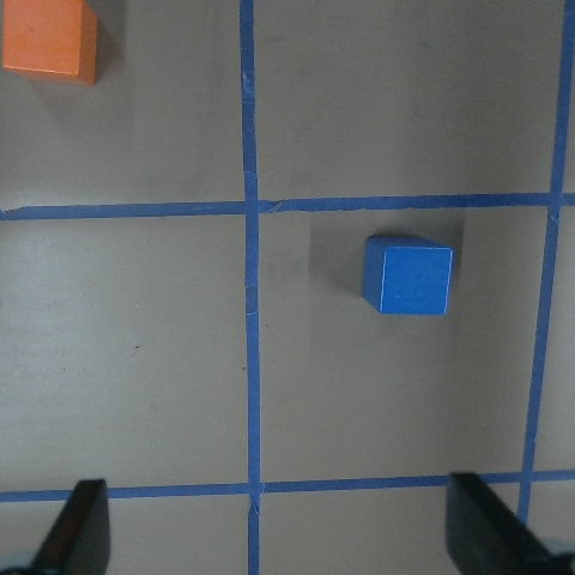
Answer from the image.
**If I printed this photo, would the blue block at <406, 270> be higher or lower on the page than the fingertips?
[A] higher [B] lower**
[A]

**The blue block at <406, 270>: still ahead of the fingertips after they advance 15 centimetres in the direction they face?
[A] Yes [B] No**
[A]

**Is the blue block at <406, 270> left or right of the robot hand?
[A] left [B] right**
[B]

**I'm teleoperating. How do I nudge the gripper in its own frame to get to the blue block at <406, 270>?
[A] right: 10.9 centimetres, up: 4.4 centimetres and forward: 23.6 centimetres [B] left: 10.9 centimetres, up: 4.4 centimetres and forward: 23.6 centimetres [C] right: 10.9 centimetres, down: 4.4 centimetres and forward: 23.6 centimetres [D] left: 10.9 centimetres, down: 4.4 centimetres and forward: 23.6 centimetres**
[A]

